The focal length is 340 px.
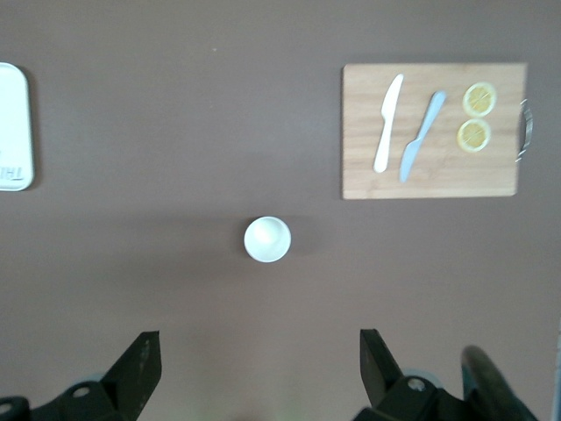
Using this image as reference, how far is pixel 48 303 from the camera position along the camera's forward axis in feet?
2.13

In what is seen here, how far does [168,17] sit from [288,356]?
673 millimetres

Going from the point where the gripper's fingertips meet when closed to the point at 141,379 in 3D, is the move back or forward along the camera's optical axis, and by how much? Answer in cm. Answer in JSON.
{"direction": "back", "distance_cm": 3.5}

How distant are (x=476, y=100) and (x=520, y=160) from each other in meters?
0.15

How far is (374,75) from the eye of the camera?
0.61 meters

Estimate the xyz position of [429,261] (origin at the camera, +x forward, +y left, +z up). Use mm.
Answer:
(669, -290, -99)

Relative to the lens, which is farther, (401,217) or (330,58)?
(401,217)

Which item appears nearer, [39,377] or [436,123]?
[436,123]

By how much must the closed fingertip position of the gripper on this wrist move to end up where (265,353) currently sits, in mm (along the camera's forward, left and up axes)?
(519, 24, -227)

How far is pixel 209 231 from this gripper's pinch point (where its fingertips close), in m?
0.50

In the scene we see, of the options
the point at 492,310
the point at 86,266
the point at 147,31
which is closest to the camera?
the point at 147,31

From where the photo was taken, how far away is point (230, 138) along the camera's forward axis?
0.62 meters

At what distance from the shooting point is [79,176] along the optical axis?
619 mm

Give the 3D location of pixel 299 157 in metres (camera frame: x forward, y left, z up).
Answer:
(0.630, -0.031, 0.101)

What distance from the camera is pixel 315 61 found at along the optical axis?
607mm

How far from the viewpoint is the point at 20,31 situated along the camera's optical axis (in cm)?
58.0

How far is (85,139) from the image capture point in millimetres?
609

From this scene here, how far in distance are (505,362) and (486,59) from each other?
61.2cm

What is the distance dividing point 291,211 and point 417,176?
0.805ft

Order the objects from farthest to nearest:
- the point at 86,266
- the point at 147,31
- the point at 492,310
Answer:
1. the point at 492,310
2. the point at 86,266
3. the point at 147,31

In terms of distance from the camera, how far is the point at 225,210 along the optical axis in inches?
25.18

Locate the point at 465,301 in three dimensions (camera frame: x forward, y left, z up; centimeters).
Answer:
(68.4, -37.3, -18.2)

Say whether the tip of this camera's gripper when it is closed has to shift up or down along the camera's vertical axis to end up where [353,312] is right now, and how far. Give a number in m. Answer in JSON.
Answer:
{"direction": "down", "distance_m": 0.142}

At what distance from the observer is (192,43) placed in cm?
59.4

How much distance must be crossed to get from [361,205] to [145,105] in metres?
0.44

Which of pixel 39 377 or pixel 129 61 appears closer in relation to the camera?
pixel 129 61

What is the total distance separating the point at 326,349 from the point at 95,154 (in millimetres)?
582
